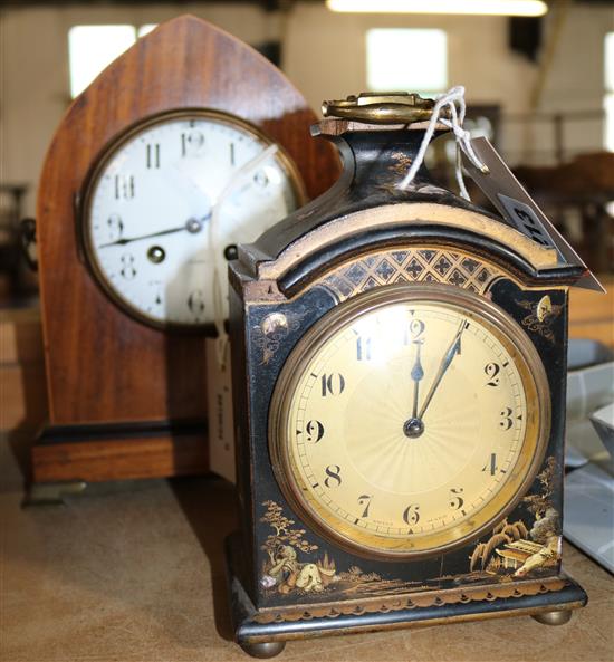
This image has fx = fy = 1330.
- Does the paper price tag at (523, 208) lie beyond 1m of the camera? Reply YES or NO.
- NO.
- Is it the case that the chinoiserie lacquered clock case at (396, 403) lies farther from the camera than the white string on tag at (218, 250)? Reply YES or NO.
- NO.
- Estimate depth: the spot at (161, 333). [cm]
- Roughly 72.0cm.
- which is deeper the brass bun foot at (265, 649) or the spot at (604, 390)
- The farther one is the spot at (604, 390).
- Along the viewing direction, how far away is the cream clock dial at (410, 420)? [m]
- That's 0.538m.
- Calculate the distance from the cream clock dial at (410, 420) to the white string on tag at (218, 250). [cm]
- ~20.4cm
